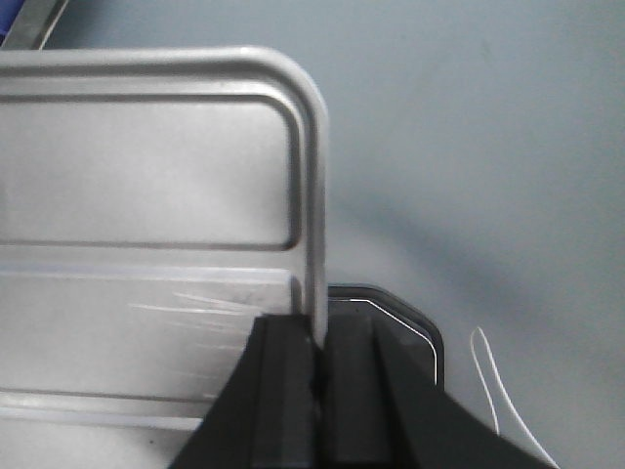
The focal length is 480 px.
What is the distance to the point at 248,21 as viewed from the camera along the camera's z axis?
104.1cm

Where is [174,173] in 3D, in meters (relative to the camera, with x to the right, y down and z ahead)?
(-0.032, -0.011, 0.114)

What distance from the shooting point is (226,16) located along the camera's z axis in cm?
103.4

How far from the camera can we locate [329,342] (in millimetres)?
101

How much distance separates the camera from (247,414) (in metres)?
0.077

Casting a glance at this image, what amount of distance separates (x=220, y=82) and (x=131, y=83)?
0.85 inches

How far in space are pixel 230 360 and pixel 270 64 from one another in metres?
0.073

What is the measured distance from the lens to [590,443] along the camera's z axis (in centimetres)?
105.4

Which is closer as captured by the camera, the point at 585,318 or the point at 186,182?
the point at 186,182

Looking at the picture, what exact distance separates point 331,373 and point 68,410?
0.081 m

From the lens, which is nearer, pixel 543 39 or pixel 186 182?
pixel 186 182

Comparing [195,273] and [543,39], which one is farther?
[543,39]

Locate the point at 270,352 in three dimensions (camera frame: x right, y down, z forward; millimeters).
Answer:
(-8, 26, 93)

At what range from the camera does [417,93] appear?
94.2 cm

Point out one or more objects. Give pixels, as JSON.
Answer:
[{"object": "thin white wire", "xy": [477, 362]}]

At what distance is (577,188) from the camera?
35.67 inches

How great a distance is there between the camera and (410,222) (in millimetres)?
879

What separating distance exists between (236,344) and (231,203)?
0.036 meters
